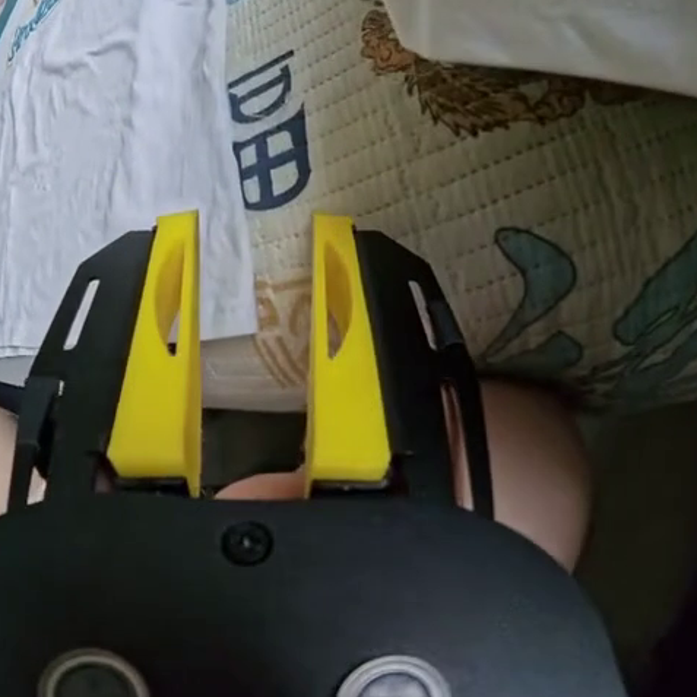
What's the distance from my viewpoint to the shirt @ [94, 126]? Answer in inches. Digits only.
10.3
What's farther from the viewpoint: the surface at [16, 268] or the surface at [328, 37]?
surface at [16, 268]
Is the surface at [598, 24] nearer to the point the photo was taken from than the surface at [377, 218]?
yes
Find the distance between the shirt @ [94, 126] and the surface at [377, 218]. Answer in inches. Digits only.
10.3
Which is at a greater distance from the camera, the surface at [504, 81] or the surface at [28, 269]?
surface at [28, 269]
